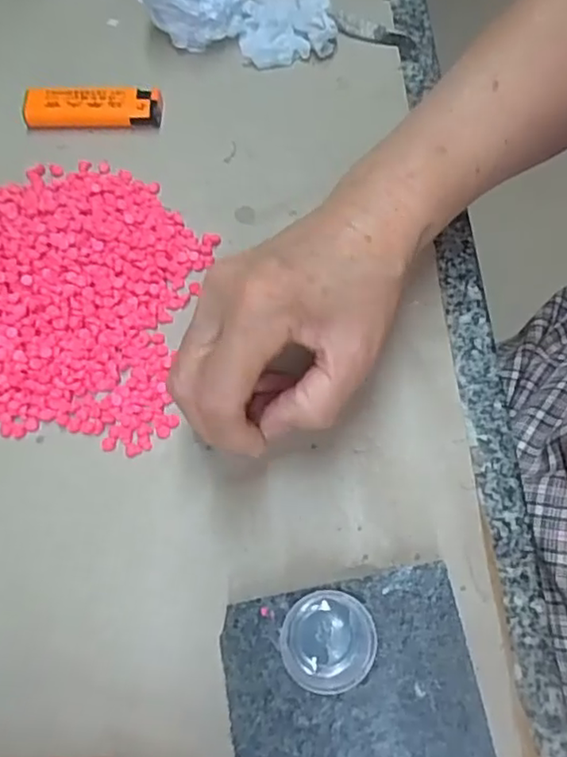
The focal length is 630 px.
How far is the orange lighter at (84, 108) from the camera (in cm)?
38.5
